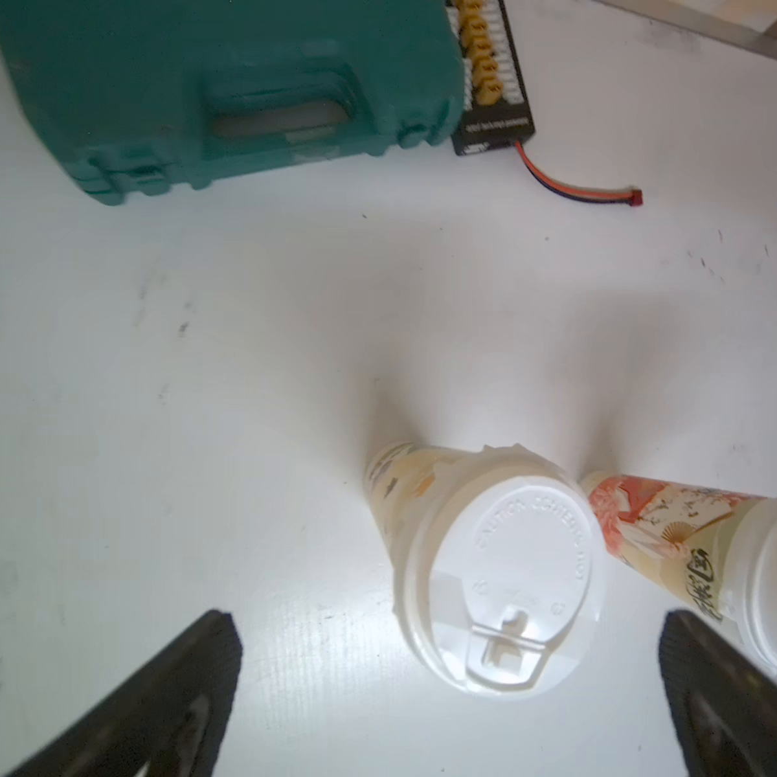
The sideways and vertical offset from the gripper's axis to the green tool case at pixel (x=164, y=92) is 0.150 meters to the left and 0.115 meters up.
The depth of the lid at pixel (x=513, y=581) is 0.169 meters.
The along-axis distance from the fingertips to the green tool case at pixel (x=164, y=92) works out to 0.205 meters.
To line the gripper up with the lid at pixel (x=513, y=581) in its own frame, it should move 0.024 meters to the right and 0.051 meters down.
